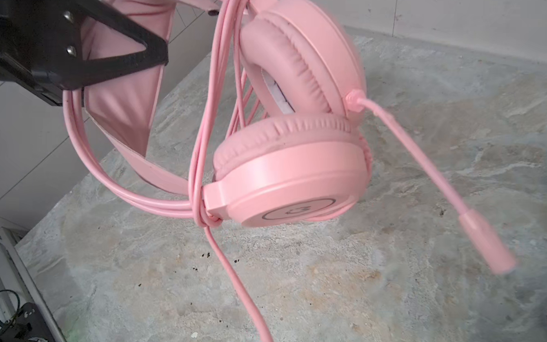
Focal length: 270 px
**Question:** Which is at a greater distance from the camera, the point at [10, 157] or the point at [424, 208]? Use a full sentence.
**Answer:** Seen from the camera, of the point at [10, 157] and the point at [424, 208] the further one is the point at [10, 157].

**Question:** How much distance separates the camera from the point at [26, 124]? (in millimeters) Use a full sentence.
**Answer:** Along the camera's viewing axis, the point at [26, 124] is 540 mm out.

**Question:** the depth at the point at [0, 266]? (in millimeters) Use a full sentence.
**Answer:** The estimated depth of the point at [0, 266] from the camera is 496 mm.

**Question:** Estimate the real-world distance between the point at [409, 241] and the point at [424, 208]. (in millimeters) Use a full sentence.
**Answer:** The distance separating the point at [409, 241] and the point at [424, 208] is roughly 49 mm.

